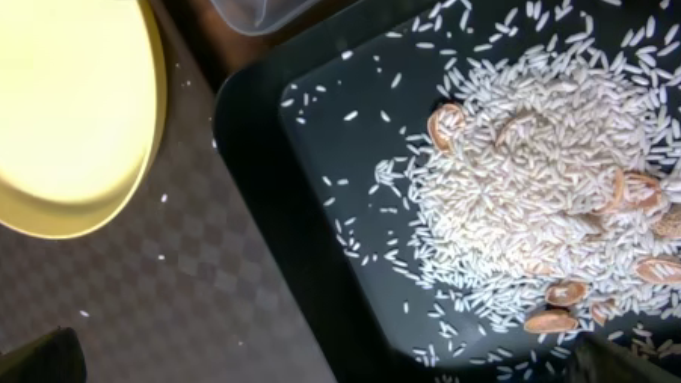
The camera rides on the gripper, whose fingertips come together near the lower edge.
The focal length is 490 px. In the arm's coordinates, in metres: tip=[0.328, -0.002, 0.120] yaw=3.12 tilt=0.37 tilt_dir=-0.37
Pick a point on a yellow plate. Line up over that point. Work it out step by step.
Yellow plate: at (29, 65)
Where the gripper would land: (422, 190)
Error right in the image ≈ -0.218 m
Error up in the image ≈ 0.049 m
Image right, in the arm's axes = (cos(yaw), sin(yaw)) = (cos(3.12), sin(3.12)) = (-1.000, 0.022)
Image up, in the arm's axes = (-sin(yaw), cos(yaw)) = (-0.022, -1.000)
Move = error right × image right + error up × image up = -0.218 × (-1.000, 0.022) + 0.049 × (-0.022, -1.000) = (0.217, -0.054) m
New position = tip + move = (0.328, -0.002) + (0.217, -0.054) = (0.545, -0.056) m
Length of the move = √(0.217² + (-0.054)²) = 0.224 m
Already lined up (within 0.02 m)? 0.224 ≥ 0.02, so no
